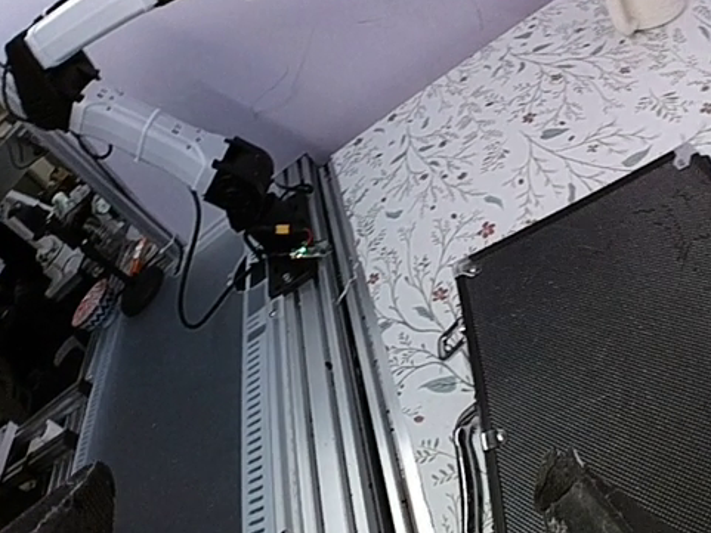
What's the camera depth reading for point (297, 433)? In meters, please. Tell me briefly. The camera sees point (297, 433) at a depth of 0.447 meters.
What's the camera depth reading for point (86, 109)? In meters, please. Tell me briefly. The camera sees point (86, 109) at a depth of 0.511 meters.
What's the camera depth reading for point (507, 427)? In meters, please. Tell me briefly. The camera sees point (507, 427) at a depth of 0.267 meters.
What's the camera depth reading for point (259, 430)? In meters, please. Tell me briefly. The camera sees point (259, 430) at a depth of 0.476 meters.
What's the camera depth reading for point (665, 362)? In meters, please. Tell me briefly. The camera sees point (665, 362) at a depth of 0.230 meters.
What's the camera depth reading for point (615, 53)? In meters, please. Tell me briefly. The camera sees point (615, 53) at a depth of 0.500 meters.
Next, the distance between point (259, 430) and point (297, 433). In meters, please. Tell me briefly. distance from point (259, 430) to point (297, 433) is roughly 0.051 meters
